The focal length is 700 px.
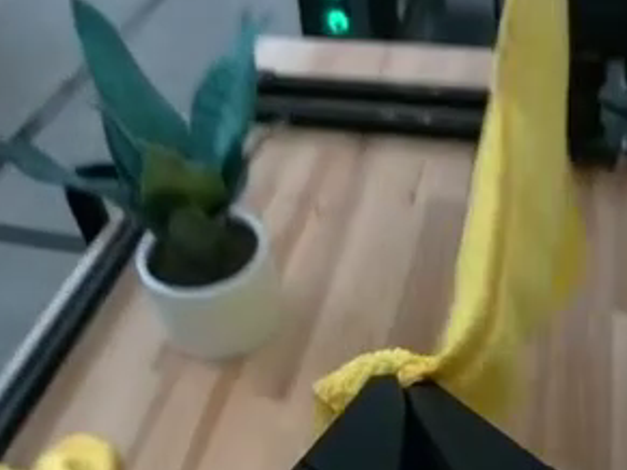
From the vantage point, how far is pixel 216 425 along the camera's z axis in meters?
0.487

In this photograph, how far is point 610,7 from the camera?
57.7 cm

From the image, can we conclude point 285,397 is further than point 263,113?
No

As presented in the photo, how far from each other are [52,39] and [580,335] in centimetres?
292.4

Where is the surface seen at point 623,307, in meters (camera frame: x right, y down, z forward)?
(0.240, 0.056, 0.525)

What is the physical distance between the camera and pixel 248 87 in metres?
0.480

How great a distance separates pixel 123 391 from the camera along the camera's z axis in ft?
1.704

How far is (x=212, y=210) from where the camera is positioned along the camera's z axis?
46.8cm

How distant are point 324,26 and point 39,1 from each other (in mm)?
1746

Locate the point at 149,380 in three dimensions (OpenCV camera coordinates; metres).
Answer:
(-0.123, 0.110, 0.525)

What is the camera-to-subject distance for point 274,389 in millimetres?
505

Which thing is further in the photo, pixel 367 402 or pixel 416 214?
pixel 416 214

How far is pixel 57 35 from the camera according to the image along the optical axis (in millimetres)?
3025

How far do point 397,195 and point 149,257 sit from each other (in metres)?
0.247

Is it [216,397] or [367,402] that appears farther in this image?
[216,397]

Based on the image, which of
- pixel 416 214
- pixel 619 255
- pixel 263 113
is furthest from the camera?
pixel 263 113

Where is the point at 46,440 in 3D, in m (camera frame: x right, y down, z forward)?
(-0.189, 0.147, 0.494)

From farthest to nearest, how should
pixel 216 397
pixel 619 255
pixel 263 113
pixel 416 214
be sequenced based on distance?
pixel 263 113
pixel 416 214
pixel 619 255
pixel 216 397

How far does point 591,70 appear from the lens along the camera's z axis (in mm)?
624

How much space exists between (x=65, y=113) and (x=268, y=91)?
196.7 cm

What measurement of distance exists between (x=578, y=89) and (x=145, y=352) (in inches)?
17.55

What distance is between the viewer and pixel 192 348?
529 mm

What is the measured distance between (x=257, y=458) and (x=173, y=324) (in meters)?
0.120
